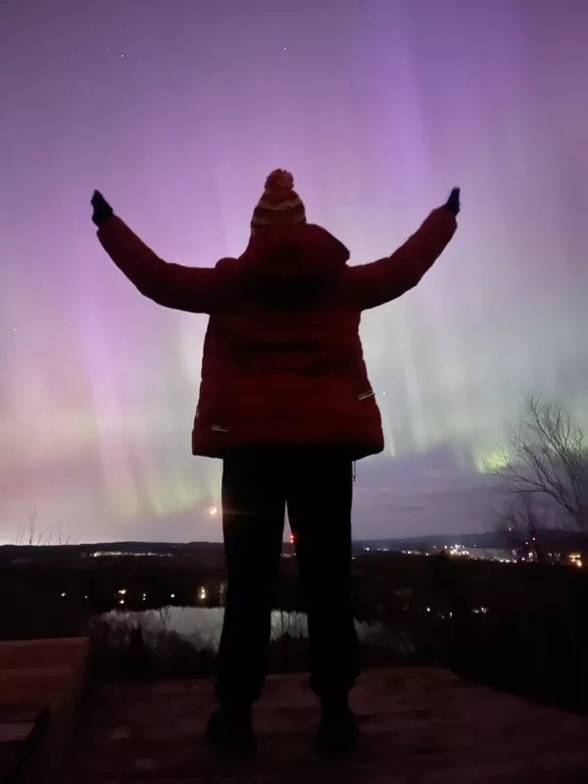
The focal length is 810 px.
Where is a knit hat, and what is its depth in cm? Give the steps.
Pixel: (278, 203)
Opposite edges: (252, 233), (291, 174)
Size in pixels = √((291 − 252)² + (233 − 174)²) = 71 px
True size ≈ 23.2 cm
Distance from the camera = focal length × true size / size in pixels = 810 × 23.2 / 71 = 264.7 cm
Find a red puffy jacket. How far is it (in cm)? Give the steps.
Pixel: (283, 331)
Opposite edges: (139, 290), (416, 284)
Size in pixels = √((416 − 139)² + (290 − 284)²) = 277 px
True size ≈ 83.5 cm
Distance from the camera = focal length × true size / size in pixels = 810 × 83.5 / 277 = 244.2 cm
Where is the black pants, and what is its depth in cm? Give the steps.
Pixel: (260, 563)
Opposite edges: (254, 701), (289, 450)
Size in pixels = √((289 − 254)² + (701 − 450)²) = 253 px
True size ≈ 74.1 cm
Distance from the camera = focal length × true size / size in pixels = 810 × 74.1 / 253 = 237.2 cm
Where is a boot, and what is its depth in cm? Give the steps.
Pixel: (337, 727)
Opposite edges: (336, 700), (337, 753)
Size in pixels = √((337 − 336)² + (753 − 700)²) = 53 px
True size ≈ 14.9 cm
Distance from the camera = focal length × true size / size in pixels = 810 × 14.9 / 53 = 227.7 cm
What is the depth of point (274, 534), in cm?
238.6
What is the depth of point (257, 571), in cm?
233.7
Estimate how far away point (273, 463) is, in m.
2.387
